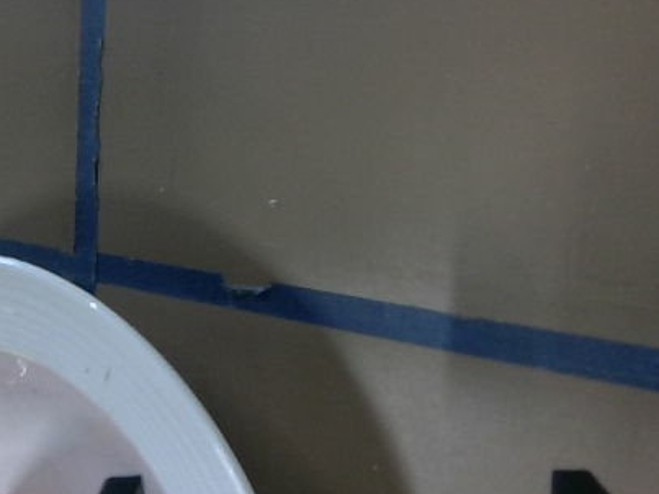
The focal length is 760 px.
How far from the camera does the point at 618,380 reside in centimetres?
17.6

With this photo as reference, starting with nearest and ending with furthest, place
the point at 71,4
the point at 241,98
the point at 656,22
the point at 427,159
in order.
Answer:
the point at 656,22 → the point at 427,159 → the point at 241,98 → the point at 71,4

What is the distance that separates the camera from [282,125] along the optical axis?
207mm

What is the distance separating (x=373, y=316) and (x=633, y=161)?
74mm

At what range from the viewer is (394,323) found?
0.20 m

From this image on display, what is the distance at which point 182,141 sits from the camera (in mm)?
222

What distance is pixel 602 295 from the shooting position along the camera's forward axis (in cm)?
17.5

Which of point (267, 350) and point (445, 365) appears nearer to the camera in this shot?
point (445, 365)

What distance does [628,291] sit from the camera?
0.17 meters

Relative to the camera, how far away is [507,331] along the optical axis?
186 millimetres

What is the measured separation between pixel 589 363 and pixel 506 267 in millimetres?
29

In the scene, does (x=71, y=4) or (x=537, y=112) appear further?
(x=71, y=4)

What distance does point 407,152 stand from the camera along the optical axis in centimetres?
19.2

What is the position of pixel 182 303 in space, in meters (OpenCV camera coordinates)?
(-0.045, 0.017, 0.228)

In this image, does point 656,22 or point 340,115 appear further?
point 340,115

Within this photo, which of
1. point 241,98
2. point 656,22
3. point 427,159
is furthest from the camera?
point 241,98

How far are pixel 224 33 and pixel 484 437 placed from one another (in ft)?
0.42

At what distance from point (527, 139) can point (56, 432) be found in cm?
17.3

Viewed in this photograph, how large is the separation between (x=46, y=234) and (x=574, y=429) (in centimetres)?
17.5

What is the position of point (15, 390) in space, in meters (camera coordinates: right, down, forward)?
(-0.101, 0.046, 0.241)

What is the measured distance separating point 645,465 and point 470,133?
8.6 cm

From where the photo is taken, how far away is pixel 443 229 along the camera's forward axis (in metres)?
0.19

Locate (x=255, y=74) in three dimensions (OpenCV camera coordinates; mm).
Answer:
(-21, -48, 209)
